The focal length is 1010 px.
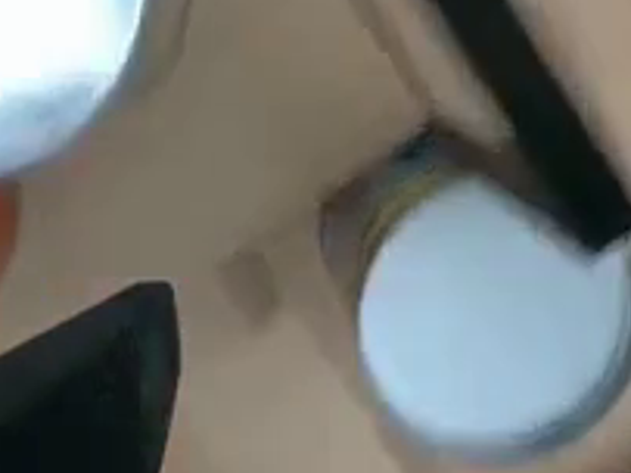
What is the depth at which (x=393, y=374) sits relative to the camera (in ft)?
0.745

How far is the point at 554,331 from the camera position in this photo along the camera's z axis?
232 millimetres

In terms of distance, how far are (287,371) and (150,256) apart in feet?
0.251

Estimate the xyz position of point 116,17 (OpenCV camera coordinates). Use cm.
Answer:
(-3.2, -3.6, 16.5)

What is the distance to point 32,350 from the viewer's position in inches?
3.54

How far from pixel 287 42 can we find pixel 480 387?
0.331ft

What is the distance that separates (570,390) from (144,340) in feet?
0.529

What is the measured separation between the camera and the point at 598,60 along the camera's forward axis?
0.314 meters

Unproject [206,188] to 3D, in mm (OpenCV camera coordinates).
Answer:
(-27, -13, 267)

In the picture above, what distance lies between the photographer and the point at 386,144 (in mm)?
267

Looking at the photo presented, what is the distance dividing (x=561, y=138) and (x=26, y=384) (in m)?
0.084

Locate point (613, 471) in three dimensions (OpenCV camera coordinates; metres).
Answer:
(0.103, 0.080, 0.342)

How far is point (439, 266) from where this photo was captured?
0.226 meters

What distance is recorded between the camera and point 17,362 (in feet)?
0.288

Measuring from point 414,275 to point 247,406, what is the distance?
4.72 inches

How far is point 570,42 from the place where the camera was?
1.024 feet

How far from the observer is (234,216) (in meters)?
0.269

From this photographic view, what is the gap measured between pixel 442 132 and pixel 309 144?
0.036 m
